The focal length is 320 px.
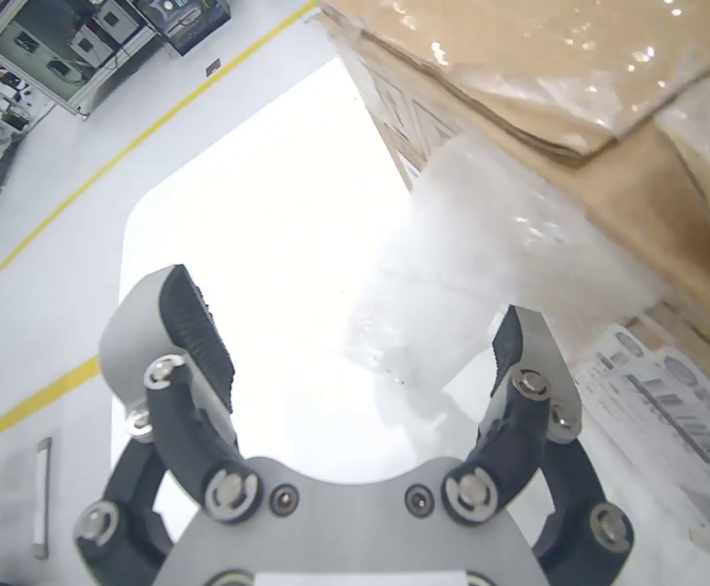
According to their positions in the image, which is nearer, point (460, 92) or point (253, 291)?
point (460, 92)

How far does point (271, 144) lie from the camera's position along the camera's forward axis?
36.7 centimetres

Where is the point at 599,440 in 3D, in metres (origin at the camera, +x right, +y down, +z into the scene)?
(0.129, 0.078, 0.164)

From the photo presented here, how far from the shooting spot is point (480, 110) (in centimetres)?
6.9

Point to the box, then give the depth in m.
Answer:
(540, 23), 0.067 m

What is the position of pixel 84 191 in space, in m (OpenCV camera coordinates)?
(-1.839, -0.686, 2.043)

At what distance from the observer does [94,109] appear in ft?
8.384

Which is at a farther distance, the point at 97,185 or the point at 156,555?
the point at 97,185

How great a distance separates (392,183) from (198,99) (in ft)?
6.811

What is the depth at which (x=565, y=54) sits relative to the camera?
0.201 ft

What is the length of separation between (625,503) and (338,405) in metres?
0.171

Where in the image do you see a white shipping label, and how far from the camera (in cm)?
(673, 401), 7.0 cm

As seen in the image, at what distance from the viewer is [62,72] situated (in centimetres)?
229.7

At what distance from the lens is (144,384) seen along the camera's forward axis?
3.60 inches

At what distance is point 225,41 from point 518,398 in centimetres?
262.7

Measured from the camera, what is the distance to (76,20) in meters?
2.214

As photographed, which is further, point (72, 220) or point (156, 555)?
point (72, 220)

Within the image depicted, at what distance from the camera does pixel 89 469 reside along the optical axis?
118.1cm

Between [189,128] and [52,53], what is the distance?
178.5cm
